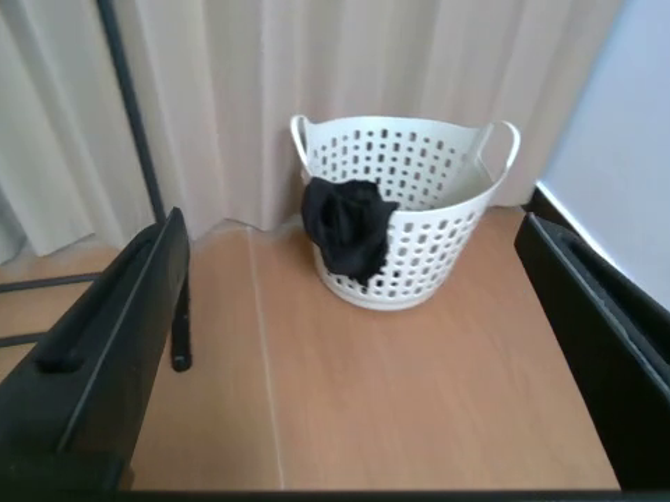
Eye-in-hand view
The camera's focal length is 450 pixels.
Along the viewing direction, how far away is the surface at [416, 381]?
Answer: Roughly 958 mm.
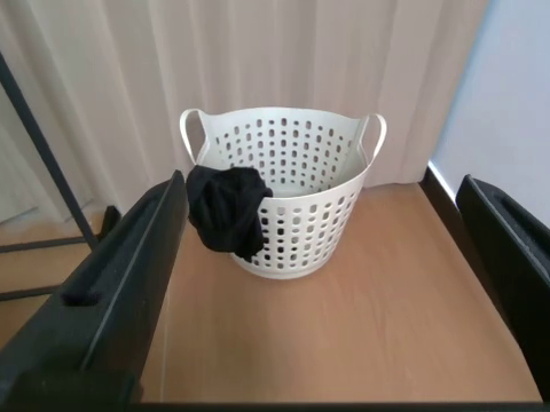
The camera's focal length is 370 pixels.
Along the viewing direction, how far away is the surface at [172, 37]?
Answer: Roughly 832 mm.
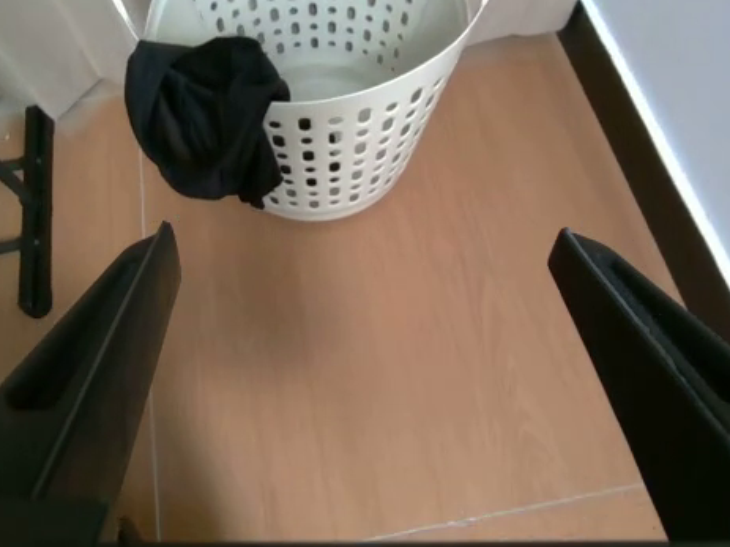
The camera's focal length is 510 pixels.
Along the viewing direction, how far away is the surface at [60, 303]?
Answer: Roughly 782 mm.
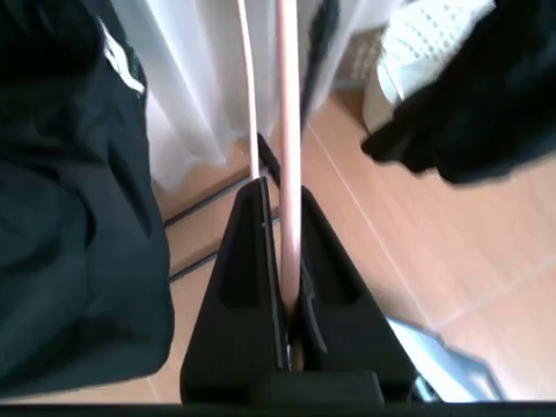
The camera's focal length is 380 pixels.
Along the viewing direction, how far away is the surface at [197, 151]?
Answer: Roughly 1149 mm.
